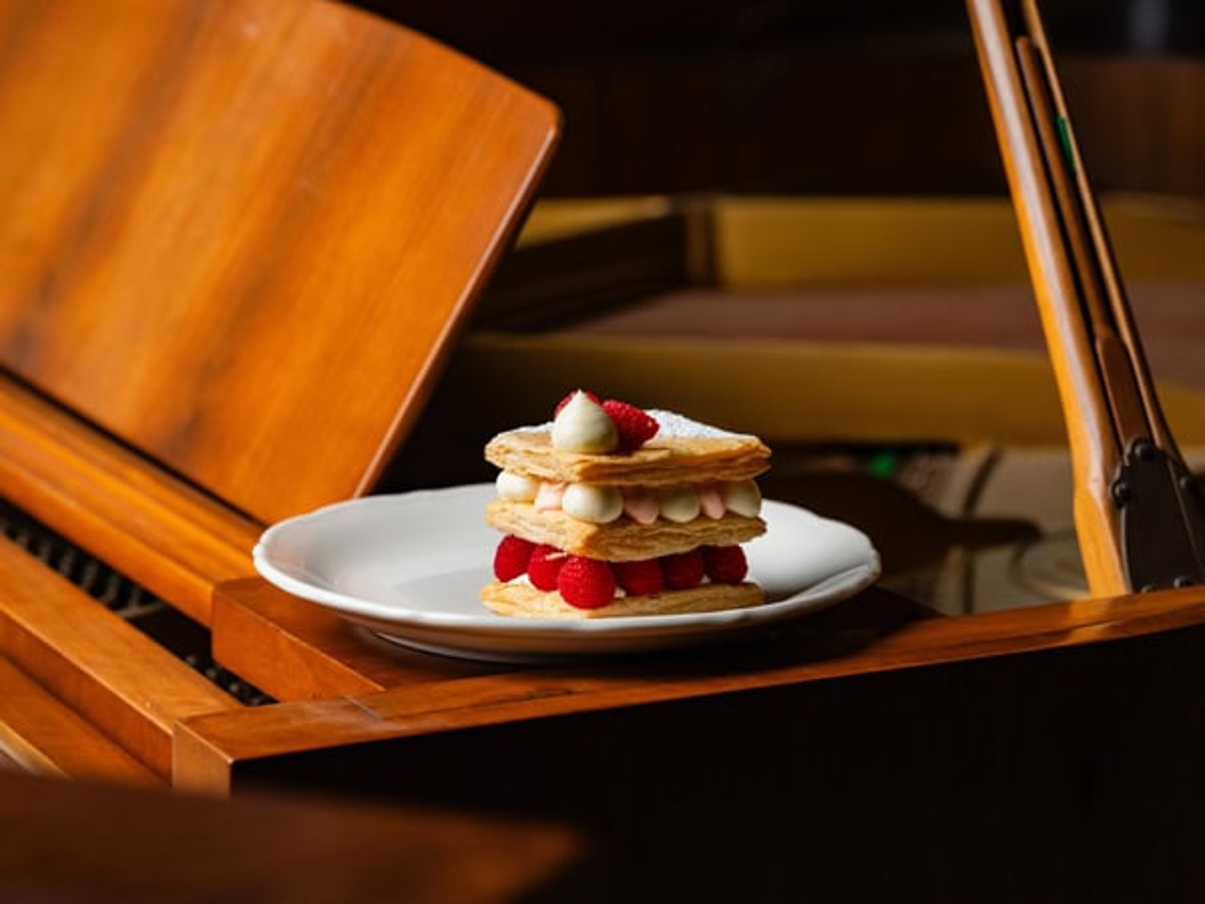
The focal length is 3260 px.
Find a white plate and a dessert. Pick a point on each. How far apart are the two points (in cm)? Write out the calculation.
White plate: pixel (454, 557), depth: about 122.8 cm
Dessert: pixel (623, 513), depth: about 112.2 cm
Difference in the image plane: about 6.6 cm
Depth difference = 122.8 - 112.2 = 10.6 cm
Straight-line distance = sqrt(difference in the image plane^2 + depth difference^2) = sqrt(6.6^2 + 10.6^2) = 12.5 cm
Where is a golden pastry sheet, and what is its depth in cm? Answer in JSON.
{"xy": [635, 463], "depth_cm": 111.3}
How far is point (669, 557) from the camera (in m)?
1.138
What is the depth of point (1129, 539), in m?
1.260
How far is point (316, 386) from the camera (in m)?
1.412
